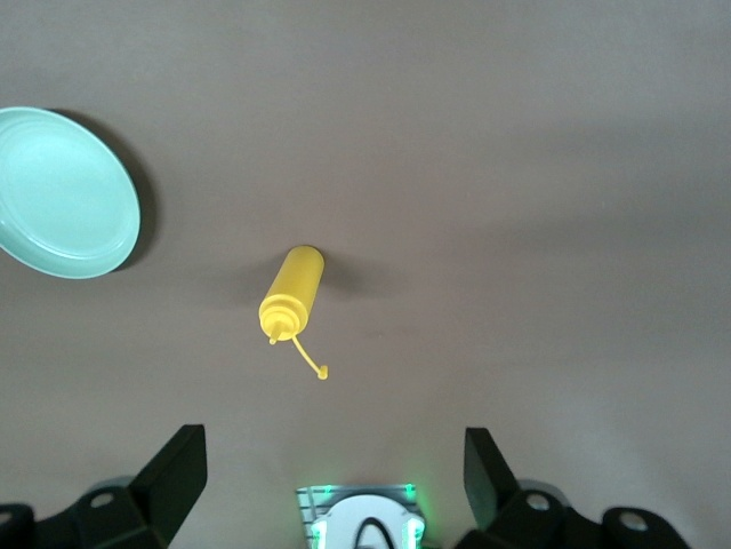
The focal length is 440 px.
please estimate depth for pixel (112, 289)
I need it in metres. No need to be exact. roughly 0.58 m
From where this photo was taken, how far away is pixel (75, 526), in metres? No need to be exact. roughly 0.10 m
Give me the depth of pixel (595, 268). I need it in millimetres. roughly 540 mm
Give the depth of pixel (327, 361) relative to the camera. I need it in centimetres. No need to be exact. roughly 62 cm
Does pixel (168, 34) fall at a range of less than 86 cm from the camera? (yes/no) yes
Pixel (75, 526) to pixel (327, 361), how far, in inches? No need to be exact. roughly 21 in
